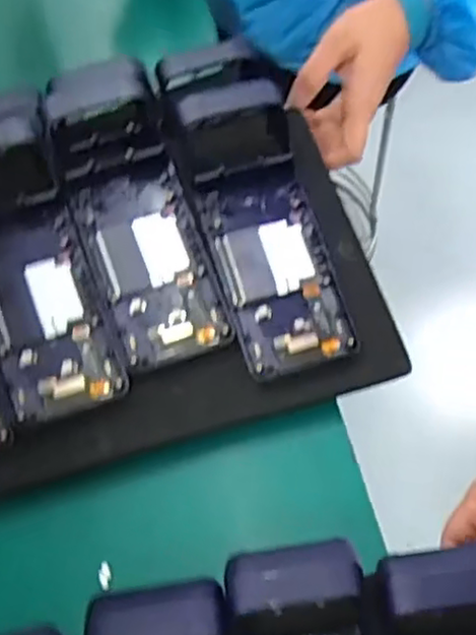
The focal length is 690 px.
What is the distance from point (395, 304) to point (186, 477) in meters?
1.651

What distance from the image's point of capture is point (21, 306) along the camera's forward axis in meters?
0.514

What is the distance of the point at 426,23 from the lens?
2.024 ft

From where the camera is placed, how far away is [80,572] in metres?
0.444

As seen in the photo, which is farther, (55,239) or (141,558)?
(55,239)

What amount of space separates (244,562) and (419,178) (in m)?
1.662

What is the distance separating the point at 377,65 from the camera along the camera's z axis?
595mm

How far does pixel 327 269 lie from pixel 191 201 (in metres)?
0.116

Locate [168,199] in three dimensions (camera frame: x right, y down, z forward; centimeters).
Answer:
(-5.1, -8.6, 54.8)

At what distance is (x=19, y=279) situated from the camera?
0.522 m

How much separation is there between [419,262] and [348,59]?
4.884ft

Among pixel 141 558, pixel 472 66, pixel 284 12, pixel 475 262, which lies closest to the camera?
pixel 141 558

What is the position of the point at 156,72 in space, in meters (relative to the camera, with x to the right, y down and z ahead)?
(-0.066, -0.199, 0.622)

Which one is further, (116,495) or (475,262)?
(475,262)

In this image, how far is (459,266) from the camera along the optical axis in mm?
2019

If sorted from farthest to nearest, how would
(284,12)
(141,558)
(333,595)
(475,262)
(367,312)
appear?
(475,262)
(284,12)
(367,312)
(141,558)
(333,595)

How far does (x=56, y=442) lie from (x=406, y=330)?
1717 millimetres

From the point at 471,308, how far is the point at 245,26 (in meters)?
1.426

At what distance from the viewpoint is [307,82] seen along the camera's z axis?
589 millimetres

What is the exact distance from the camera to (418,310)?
2066 millimetres

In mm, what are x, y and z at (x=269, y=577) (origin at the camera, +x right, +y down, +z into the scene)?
(18, 149, 380)

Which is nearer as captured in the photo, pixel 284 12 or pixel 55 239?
pixel 55 239

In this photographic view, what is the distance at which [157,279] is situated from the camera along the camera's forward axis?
1.697 feet
